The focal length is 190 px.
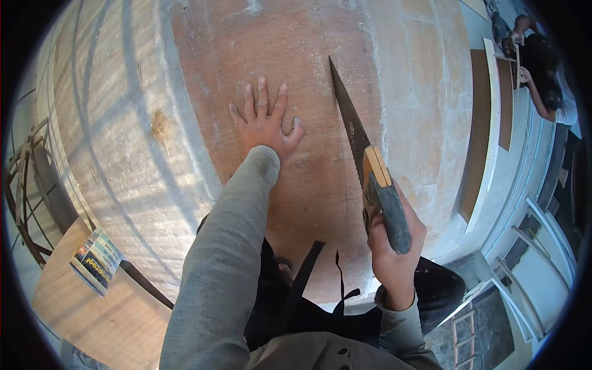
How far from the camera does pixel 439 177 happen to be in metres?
0.585

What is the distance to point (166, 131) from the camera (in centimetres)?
38.2

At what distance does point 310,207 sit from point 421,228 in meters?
0.314

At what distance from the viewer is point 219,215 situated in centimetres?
21.4

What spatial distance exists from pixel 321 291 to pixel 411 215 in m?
0.658

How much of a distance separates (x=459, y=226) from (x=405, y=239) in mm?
1233

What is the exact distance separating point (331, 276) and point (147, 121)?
2.555 ft

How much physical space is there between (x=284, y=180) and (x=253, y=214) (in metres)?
0.206

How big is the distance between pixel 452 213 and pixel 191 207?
4.407ft

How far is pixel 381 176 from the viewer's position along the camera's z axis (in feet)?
0.693

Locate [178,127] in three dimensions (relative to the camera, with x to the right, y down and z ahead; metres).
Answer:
(-0.284, -0.146, 0.378)

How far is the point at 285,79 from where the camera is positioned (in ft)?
1.034

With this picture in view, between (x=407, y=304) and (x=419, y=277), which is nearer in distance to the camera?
(x=407, y=304)

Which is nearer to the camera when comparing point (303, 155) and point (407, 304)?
point (407, 304)

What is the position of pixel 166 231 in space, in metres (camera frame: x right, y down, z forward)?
(-0.491, 0.168, 0.589)

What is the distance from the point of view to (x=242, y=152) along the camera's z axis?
405 mm

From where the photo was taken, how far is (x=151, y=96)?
0.329 meters

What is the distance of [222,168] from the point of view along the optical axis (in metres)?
0.422

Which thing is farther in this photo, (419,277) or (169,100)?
(419,277)

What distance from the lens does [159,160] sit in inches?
16.74

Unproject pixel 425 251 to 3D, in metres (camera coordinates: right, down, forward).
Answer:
(0.709, 0.347, 0.821)

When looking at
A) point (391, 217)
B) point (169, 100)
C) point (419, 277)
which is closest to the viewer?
point (391, 217)

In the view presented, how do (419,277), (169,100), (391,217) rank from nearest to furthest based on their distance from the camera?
1. (391,217)
2. (169,100)
3. (419,277)
